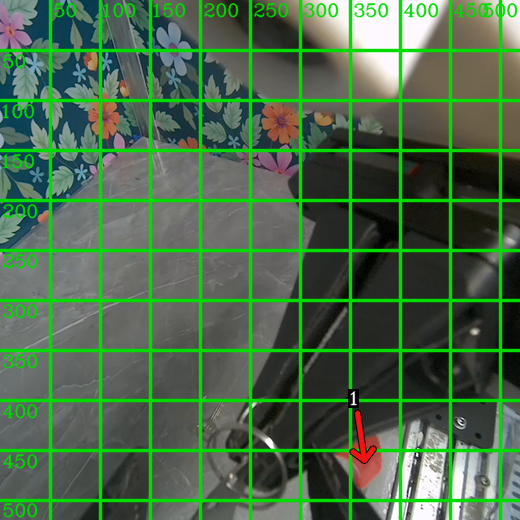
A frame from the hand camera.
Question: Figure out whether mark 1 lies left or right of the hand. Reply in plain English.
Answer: Should be right.

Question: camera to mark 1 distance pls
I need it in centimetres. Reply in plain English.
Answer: Its depth is about 17.7 centimetres.

